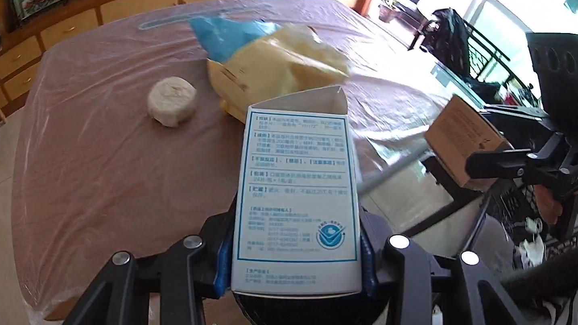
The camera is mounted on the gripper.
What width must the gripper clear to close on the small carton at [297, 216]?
4.3 cm
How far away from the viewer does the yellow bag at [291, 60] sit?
19.6 cm
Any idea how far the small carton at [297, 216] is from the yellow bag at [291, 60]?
14.6 cm
